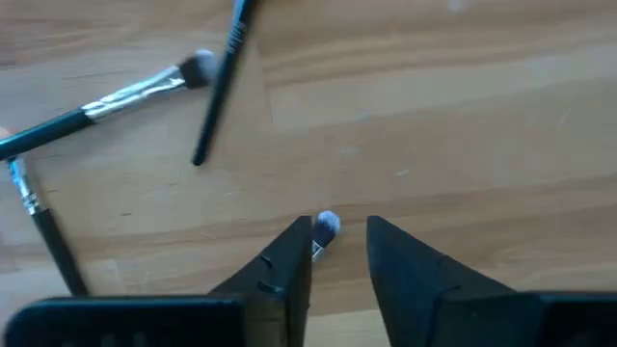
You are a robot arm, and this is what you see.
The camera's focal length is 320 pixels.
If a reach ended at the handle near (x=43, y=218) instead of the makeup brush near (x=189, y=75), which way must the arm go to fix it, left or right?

right

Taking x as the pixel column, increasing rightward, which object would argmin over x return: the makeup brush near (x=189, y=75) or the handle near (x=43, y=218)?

the handle

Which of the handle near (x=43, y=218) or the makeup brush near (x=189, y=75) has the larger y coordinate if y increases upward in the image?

the makeup brush

